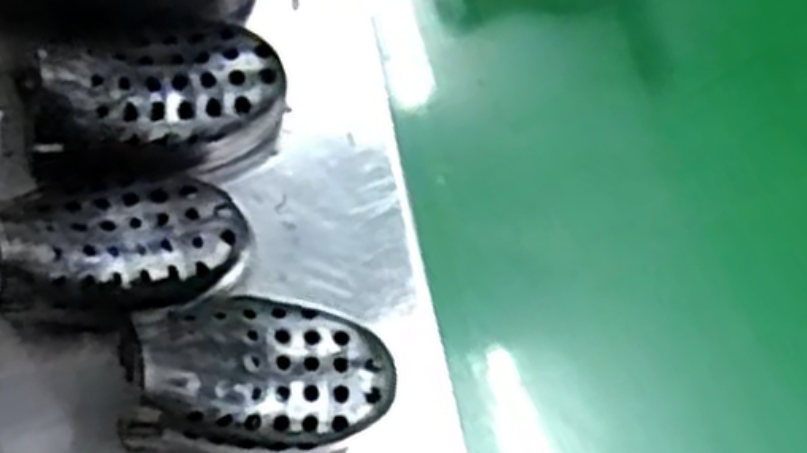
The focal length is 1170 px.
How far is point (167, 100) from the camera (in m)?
0.580
